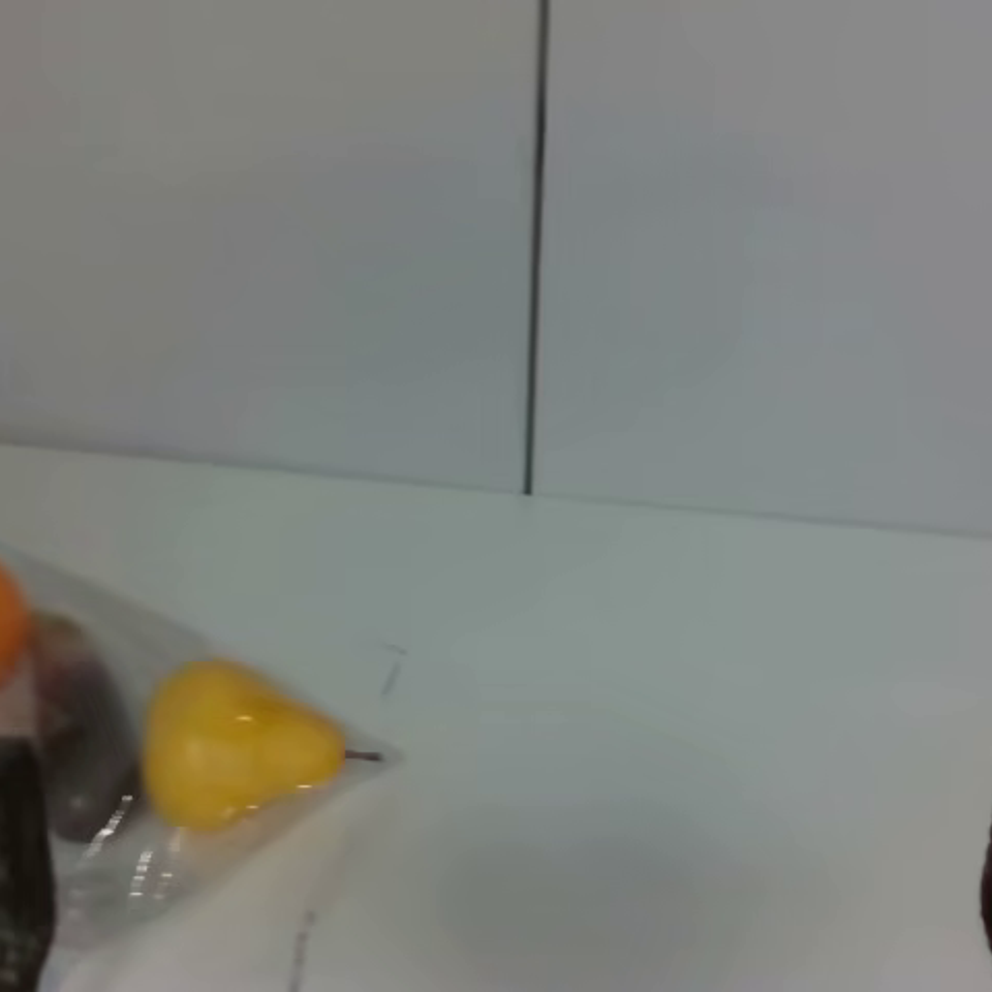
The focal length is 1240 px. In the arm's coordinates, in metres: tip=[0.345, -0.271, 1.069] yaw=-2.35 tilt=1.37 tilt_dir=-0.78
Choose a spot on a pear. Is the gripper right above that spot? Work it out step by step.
Pear: pixel (232, 745)
Where the gripper would land: below the picture
Gap right in the picture ≈ -0.120 m
Gap up in the picture ≈ 0.308 m
Picture right, in the arm's axes = (cos(yaw), sin(yaw)) = (cos(-2.35), sin(-2.35)) = (-0.703, -0.711)
Picture up, in the arm's axes = (-sin(yaw), cos(yaw)) = (0.711, -0.703)
Move = gap right × picture right + gap up × picture up = -0.120 × (-0.703, -0.711) + 0.308 × (0.711, -0.703) = (0.303, -0.131) m
New position = tip + move = (0.345, -0.271) + (0.303, -0.131) = (0.648, -0.402) m
Length of the move = √(0.303² + (-0.131)²) = 0.330 m
Lined up (within 0.02 m)? 0.330 ≥ 0.02, so no
